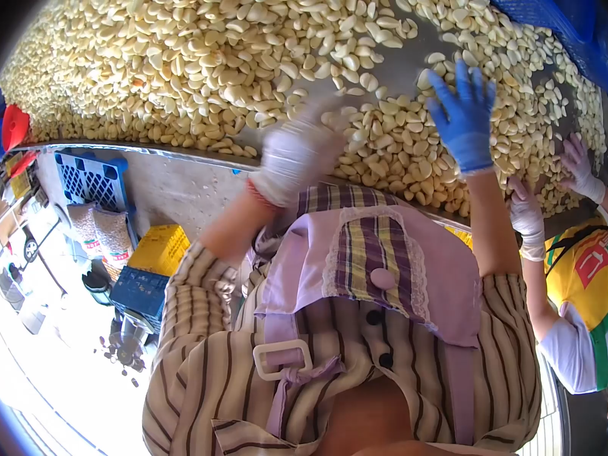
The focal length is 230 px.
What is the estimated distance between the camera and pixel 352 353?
0.472ft

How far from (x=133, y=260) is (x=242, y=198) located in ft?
7.506

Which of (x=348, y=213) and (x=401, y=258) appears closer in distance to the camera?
(x=401, y=258)

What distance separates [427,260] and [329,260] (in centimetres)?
10.0

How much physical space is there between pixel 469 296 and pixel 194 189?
1.787 metres

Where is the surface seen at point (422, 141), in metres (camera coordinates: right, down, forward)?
(0.199, -0.150, 0.342)

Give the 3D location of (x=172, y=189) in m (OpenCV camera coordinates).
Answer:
(-1.082, -0.318, 1.683)

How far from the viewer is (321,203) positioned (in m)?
0.333

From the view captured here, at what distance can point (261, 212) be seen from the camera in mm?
293

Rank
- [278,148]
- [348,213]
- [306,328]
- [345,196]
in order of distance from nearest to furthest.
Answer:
[306,328] < [348,213] < [278,148] < [345,196]

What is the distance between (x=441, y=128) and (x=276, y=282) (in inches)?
12.03

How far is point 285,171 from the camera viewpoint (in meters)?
0.282

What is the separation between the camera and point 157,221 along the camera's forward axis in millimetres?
2021

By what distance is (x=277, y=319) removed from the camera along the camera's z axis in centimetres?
15.6

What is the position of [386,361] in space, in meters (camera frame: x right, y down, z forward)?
(0.058, 0.096, 0.141)

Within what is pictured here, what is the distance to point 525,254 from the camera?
34.4 cm

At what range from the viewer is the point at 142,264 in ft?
5.663

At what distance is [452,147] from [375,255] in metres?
0.229

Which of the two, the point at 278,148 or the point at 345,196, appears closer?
the point at 278,148

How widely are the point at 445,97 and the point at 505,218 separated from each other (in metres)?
0.203

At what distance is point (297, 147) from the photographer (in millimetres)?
265

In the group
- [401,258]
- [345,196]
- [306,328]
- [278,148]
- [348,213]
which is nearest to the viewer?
[306,328]
